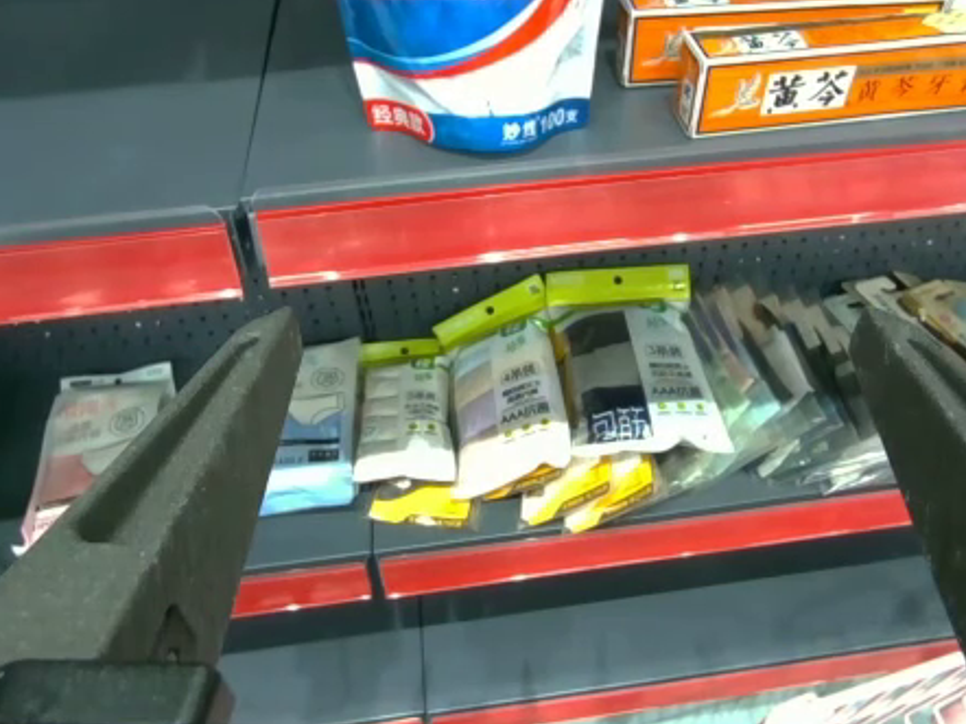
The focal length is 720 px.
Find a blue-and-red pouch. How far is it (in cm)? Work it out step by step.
Position in the image: (466, 53)
Opposite edges: (352, 60), (593, 60)
Apparent size = 593 - 352 = 241 px
Real size ≈ 12.3 cm
Depth = focal length * real size / apparent size = 720 * 12.3 / 241 = 36.7 cm
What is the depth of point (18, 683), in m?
0.066
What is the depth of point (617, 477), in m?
0.636
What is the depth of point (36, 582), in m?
0.078
